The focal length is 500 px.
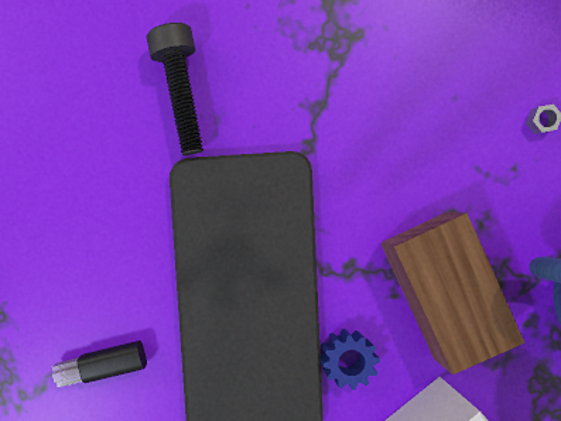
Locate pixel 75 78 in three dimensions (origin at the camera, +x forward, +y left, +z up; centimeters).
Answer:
(25.5, 10.8, 6.9)

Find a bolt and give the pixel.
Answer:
[173,54]

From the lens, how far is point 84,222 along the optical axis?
0.841 ft

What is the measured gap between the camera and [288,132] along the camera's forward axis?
0.871 ft

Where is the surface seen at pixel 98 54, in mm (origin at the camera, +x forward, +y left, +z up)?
(256, 96, 81)

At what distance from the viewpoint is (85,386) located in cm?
25.7

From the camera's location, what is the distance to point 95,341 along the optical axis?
0.258 m

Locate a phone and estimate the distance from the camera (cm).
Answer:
(247, 295), 25.6 cm

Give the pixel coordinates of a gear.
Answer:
(358,368)

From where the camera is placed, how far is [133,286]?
25.9 cm

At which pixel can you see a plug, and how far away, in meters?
[101,365], 0.245 meters

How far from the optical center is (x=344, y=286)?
0.269 m

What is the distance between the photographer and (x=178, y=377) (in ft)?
0.859

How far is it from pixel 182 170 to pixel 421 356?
0.162 m

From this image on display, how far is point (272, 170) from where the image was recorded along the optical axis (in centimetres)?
25.7
